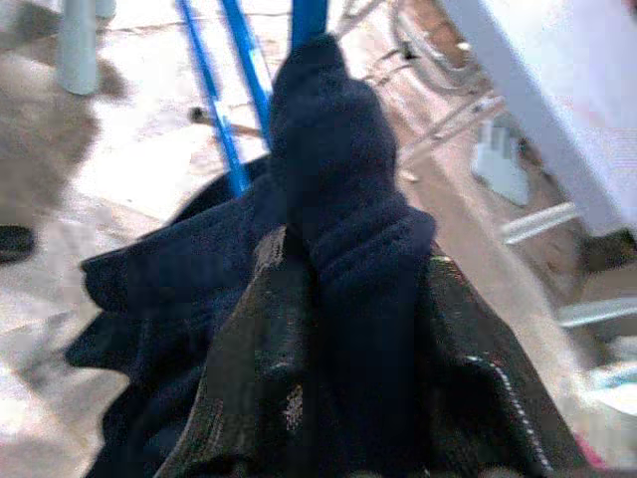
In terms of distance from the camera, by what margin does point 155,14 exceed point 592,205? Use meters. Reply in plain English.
Just about 0.592 metres.
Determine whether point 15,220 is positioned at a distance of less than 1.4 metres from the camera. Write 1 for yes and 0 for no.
1
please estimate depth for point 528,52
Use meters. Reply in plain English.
Maybe 0.481 metres.
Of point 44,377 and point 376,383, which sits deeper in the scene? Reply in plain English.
That's point 44,377.
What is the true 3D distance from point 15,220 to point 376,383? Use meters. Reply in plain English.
~0.941 metres
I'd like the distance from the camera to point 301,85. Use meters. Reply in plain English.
The depth is 0.081 metres.
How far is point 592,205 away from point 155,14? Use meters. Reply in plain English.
approx 1.115 metres
